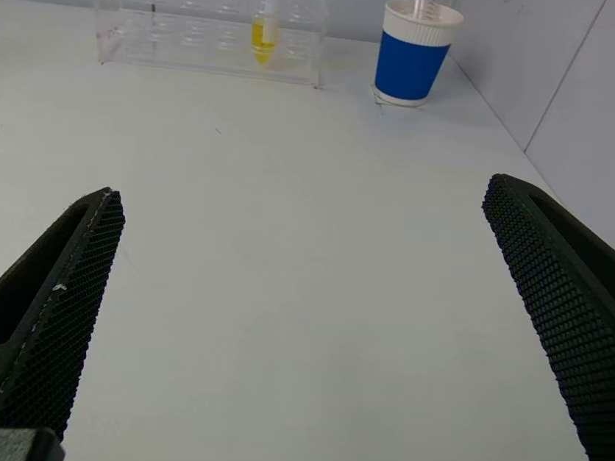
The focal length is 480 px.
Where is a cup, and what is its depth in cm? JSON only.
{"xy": [418, 38], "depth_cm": 45.6}
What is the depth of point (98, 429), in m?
0.21
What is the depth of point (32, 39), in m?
0.53
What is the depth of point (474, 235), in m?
0.35
